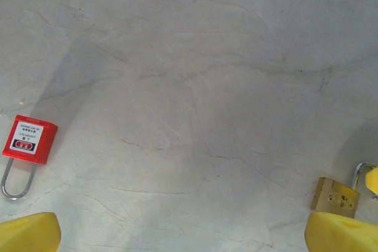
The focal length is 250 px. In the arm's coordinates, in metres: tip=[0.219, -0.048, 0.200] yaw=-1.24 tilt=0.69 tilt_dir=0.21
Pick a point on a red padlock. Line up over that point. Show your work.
Red padlock: at (29, 139)
Going straight down, the gripper lands at: (164, 202)
Offset right in the picture ≈ -0.143 m
Offset up in the picture ≈ 0.065 m
Picture right, in the arm's axes = (cos(yaw), sin(yaw)) = (cos(-1.24), sin(-1.24)) = (0.325, -0.946)
Picture up, in the arm's axes = (-sin(yaw), cos(yaw)) = (0.946, 0.325)
Move = offset right × picture right + offset up × picture up = -0.143 × (0.325, -0.946) + 0.065 × (0.946, 0.325) = (0.015, 0.156) m
Target = tip + move = (0.219, -0.048) + (0.015, 0.156) = (0.234, 0.108) m
Length of the move = √(0.015² + 0.156²) = 0.157 m
Lined up to begin with (within 0.02 m)? 0.157 ≥ 0.02, so no
